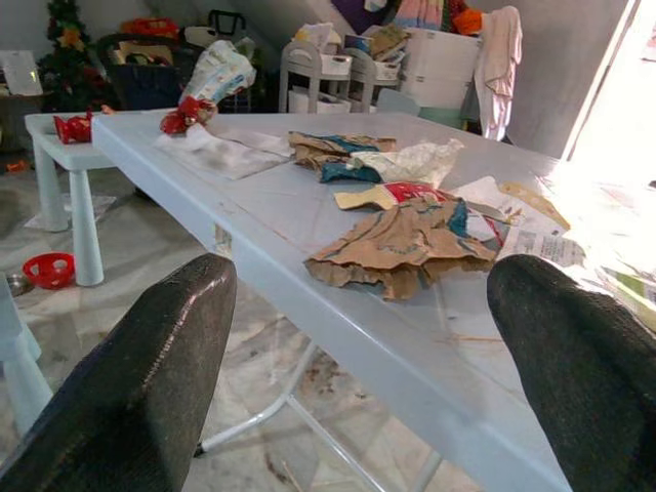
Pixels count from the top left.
(1) What depth does the camera see point column 361, row 342 at?
A: 25.4 cm
B: 14.7 cm
C: 76.1 cm
D: 44.0 cm
Solution: A
(2) Depth difference? point column 172, row 196 vs. point column 602, row 319.
A: 35.5 cm
B: 78.3 cm
C: 52.7 cm
D: 23.9 cm
Solution: A
(3) How far does point column 69, row 298 lie from the point of view of this shot?
A: 232.7 cm
B: 411.7 cm
C: 74.3 cm
D: 131.5 cm
Solution: D
(4) What distance is there between point column 172, row 196 and point column 320, row 465?
A: 77.6 cm
B: 111.4 cm
C: 159.8 cm
D: 229.3 cm
Solution: A
(5) Not the pixel distance, the real one: how far is point column 469, row 400 from point column 414, row 253?
A: 3.4 cm
B: 5.9 cm
C: 10.2 cm
D: 2.0 cm
Solution: C
